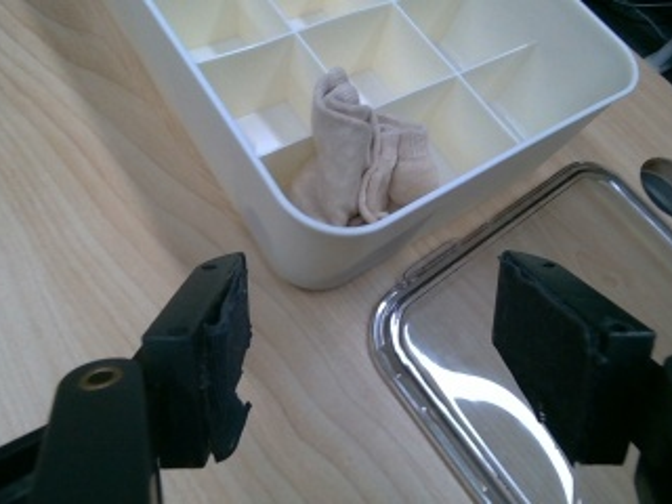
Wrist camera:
[INFO] sensor-to-small beige rolled cloth distance: 18.4cm
[INFO] distance camera to point (47, 148): 22.9cm
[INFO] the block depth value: not visible
